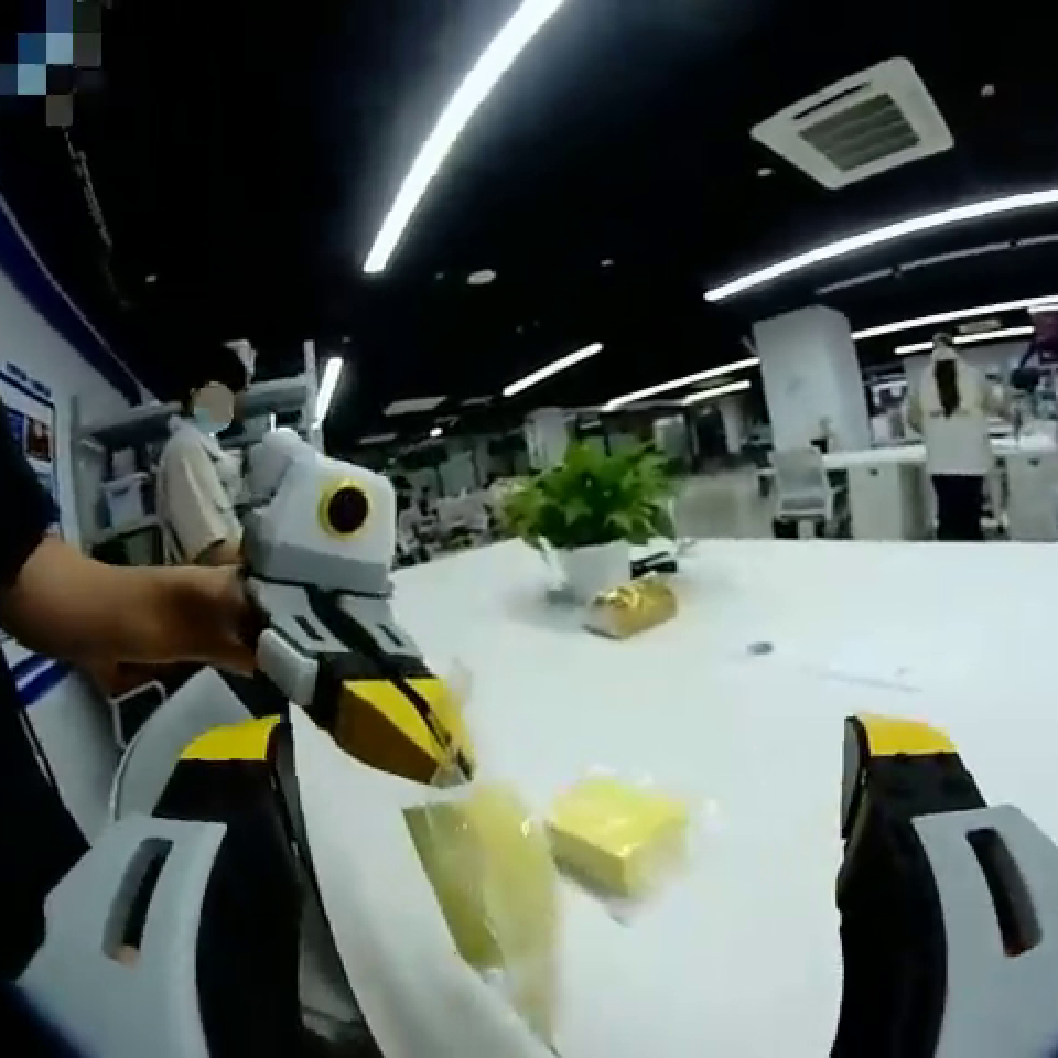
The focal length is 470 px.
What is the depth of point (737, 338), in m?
5.567
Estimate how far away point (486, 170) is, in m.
2.266
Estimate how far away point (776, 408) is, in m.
5.348
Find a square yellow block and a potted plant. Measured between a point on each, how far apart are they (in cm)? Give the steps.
Square yellow block: pixel (618, 836), depth ≈ 28.1 cm
Potted plant: pixel (598, 505), depth ≈ 94.2 cm
Difference across the image ≈ 26.4 cm
Depth difference = 94.2 − 28.1 = 66.1 cm
Distance = √(difference across the image² + depth difference²) = √(26.4² + 66.1²) = 71.2 cm
